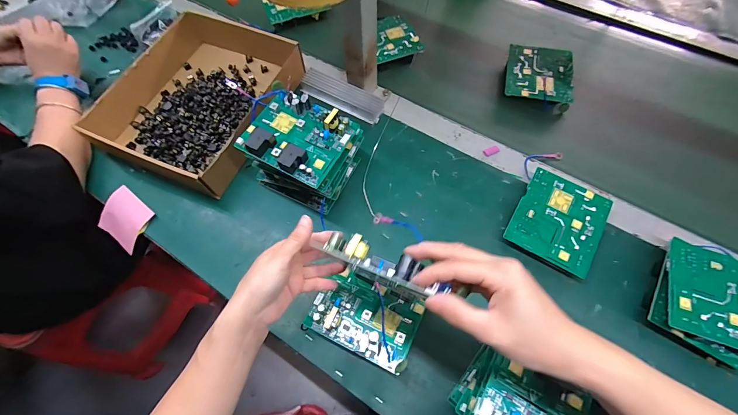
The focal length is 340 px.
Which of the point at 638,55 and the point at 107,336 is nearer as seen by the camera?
the point at 638,55

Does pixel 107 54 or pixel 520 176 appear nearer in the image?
pixel 520 176

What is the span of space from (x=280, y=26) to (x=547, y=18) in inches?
22.34

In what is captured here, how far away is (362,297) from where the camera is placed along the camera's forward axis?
1.428 ft

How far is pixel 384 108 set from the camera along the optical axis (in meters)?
0.59

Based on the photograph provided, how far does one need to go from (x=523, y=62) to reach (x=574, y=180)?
247 millimetres

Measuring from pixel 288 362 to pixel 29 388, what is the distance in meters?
0.80

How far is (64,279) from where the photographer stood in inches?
25.01

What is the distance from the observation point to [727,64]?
0.61m

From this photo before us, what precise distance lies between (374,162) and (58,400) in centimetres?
128.4

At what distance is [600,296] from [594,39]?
53.0cm

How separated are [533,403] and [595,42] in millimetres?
705

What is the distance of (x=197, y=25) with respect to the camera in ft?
2.12

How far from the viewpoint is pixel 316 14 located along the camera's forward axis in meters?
0.72

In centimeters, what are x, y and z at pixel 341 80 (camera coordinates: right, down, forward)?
(-5.0, -23.3, 61.9)

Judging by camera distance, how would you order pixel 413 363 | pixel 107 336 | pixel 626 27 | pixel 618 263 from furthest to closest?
pixel 107 336 → pixel 626 27 → pixel 618 263 → pixel 413 363

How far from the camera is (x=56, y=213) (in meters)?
0.53

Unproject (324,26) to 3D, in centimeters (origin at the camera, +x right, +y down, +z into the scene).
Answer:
(-9.5, -38.5, 71.3)

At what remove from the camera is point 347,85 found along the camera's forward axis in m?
0.61

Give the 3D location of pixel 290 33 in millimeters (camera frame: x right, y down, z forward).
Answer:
(-167, -372, 716)

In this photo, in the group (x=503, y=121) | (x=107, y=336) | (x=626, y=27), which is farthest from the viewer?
(x=107, y=336)

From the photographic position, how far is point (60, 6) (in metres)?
0.71
